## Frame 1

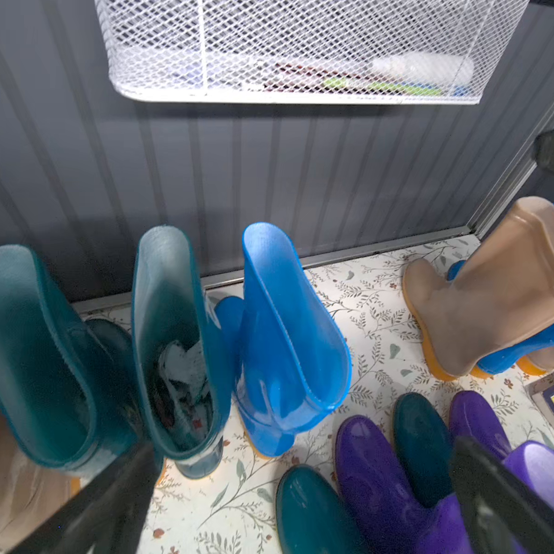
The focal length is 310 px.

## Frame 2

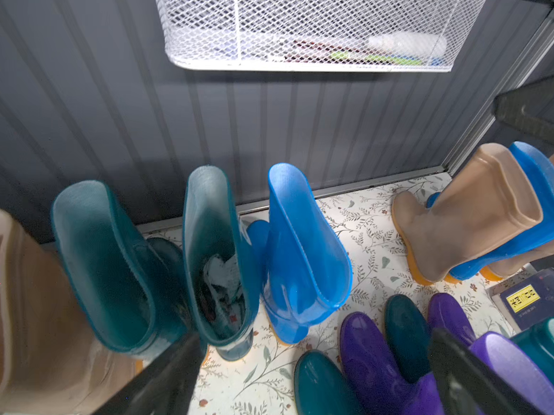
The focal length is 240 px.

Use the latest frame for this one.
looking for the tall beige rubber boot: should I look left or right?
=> right
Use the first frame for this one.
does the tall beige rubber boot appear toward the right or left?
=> right
